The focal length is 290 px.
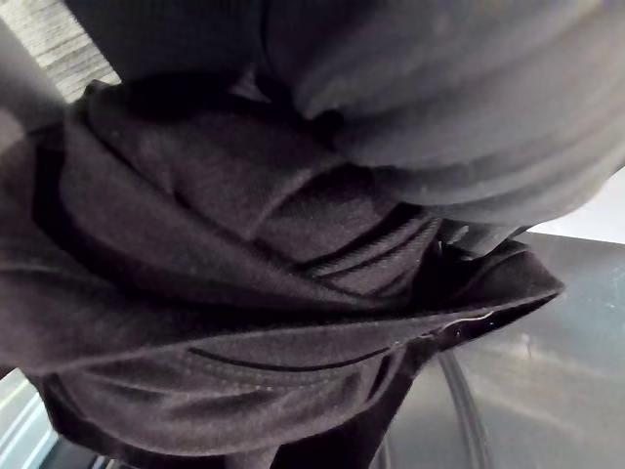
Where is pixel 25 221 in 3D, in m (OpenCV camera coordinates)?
(-0.060, -0.004, 0.060)

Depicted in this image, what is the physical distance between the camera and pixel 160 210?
0.208ft

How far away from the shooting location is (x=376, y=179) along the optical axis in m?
0.068

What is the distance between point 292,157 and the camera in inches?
2.53

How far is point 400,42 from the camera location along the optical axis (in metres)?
0.051

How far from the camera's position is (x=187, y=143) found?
0.202 ft

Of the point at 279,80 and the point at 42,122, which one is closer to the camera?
the point at 279,80

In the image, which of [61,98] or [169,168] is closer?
[169,168]

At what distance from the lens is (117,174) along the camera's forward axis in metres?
0.061

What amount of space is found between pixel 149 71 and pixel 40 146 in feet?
0.092

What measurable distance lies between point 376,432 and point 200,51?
143 mm

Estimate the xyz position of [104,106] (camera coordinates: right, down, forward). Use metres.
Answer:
(-0.044, -0.028, 0.061)

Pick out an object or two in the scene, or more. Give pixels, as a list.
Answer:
- dark cloth [243, 293]

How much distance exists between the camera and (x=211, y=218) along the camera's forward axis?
0.210 ft

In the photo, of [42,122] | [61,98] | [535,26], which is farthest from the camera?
[61,98]

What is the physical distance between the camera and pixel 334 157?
6.6cm
